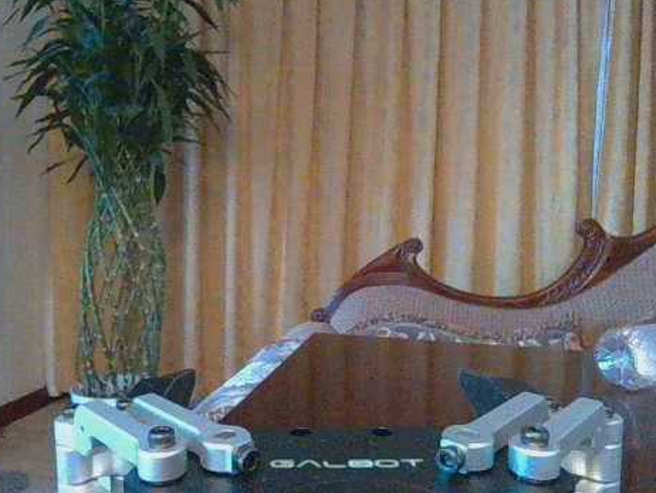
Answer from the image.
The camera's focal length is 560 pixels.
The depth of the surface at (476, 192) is 239.2 centimeters.
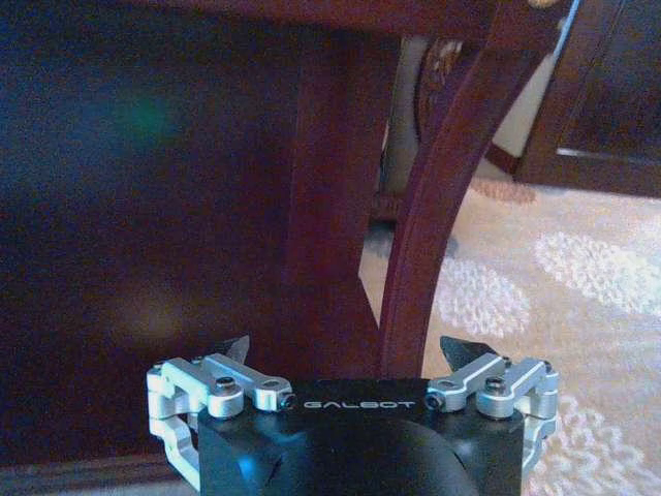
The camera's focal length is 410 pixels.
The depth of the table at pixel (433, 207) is 50.7 centimeters.
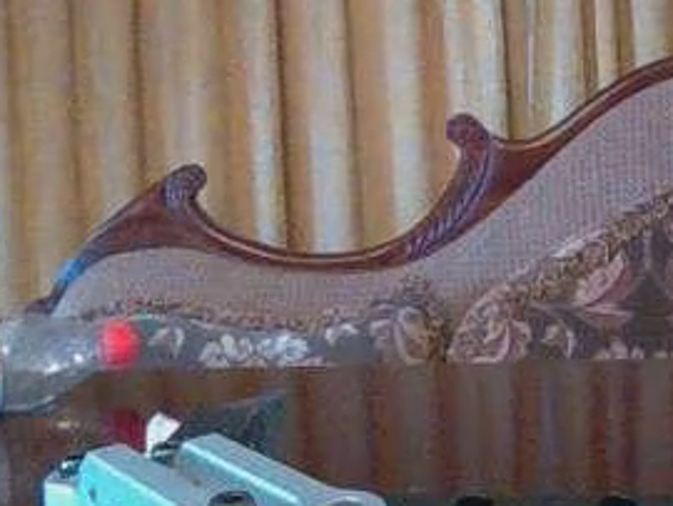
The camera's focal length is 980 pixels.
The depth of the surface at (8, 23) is 258.6 centimeters.
